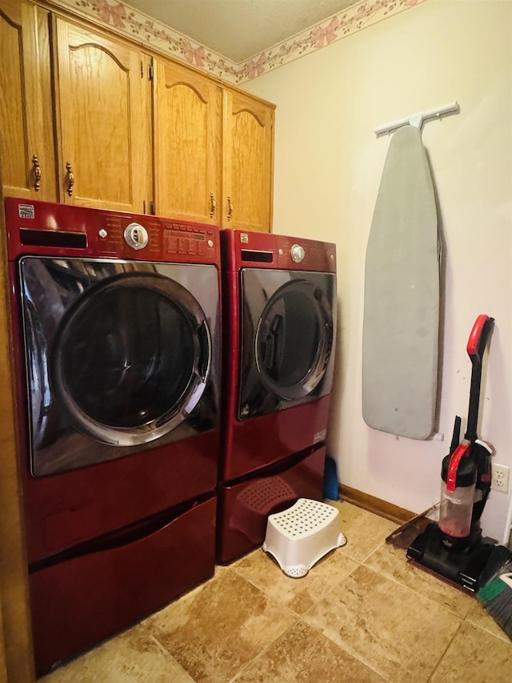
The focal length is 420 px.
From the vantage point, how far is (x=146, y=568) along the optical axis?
140cm

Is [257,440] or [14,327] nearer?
[14,327]

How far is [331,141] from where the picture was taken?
216 centimetres

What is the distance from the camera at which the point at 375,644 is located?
1345 millimetres

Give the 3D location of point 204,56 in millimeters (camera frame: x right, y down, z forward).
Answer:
(-299, -1650, 2438)

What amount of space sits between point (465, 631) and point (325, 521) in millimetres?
592

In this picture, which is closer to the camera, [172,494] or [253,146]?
[172,494]

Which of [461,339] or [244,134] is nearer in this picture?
[461,339]

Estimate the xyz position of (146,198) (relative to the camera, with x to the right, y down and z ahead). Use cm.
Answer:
(-48, -63, 186)

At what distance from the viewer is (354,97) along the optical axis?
6.75ft

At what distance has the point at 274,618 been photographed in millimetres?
1444

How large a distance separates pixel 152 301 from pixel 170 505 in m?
0.70

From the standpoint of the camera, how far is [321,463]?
208 cm

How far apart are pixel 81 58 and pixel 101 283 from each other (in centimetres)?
104

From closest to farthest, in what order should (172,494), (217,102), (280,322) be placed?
(172,494), (280,322), (217,102)

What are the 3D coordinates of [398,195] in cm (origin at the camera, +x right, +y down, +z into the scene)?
(63, -64, 185)

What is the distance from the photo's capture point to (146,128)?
182cm

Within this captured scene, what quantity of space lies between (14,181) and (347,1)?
1.74 metres

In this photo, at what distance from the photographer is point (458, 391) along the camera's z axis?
6.02 ft

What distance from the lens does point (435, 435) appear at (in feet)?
6.27

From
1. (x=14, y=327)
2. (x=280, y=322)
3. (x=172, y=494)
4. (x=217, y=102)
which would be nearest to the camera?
(x=14, y=327)

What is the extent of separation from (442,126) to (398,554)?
1828 millimetres

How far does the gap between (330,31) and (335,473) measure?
2280mm
